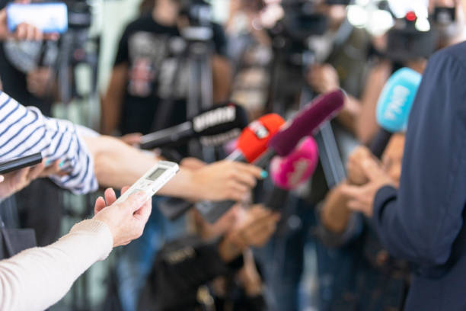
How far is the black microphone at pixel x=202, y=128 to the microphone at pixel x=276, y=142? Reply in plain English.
About 0.13 metres.
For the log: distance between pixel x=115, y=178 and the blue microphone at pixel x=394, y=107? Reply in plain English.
~0.52 metres
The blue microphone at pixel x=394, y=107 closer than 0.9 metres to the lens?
no
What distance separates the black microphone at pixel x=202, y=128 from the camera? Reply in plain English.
Looks like 1.41 metres.
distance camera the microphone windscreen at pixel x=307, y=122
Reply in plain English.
1.37 metres.
